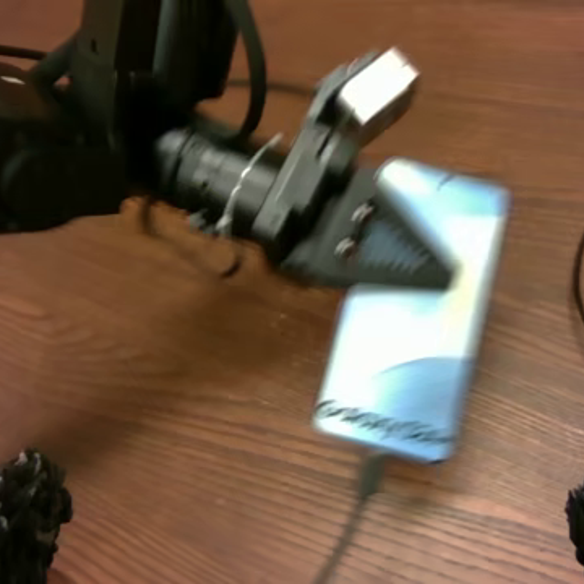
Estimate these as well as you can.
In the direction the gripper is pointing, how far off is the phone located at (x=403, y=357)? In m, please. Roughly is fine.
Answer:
0.18
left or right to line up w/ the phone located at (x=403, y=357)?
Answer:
right
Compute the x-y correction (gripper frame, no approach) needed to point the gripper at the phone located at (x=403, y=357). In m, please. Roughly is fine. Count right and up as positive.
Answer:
0.04, -0.08
